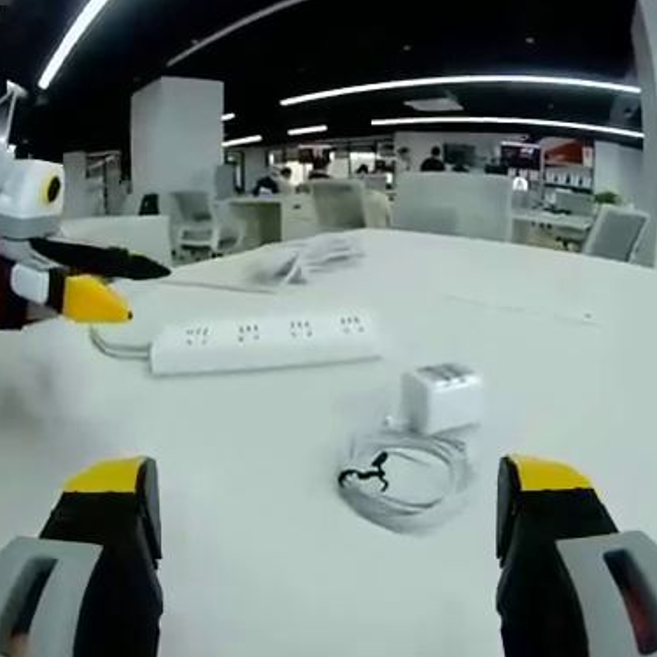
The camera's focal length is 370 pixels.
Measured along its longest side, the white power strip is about 20.4cm.
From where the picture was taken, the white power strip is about 32.3cm away.
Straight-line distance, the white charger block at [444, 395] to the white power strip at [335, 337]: 13.2cm.
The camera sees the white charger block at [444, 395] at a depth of 20.9cm.
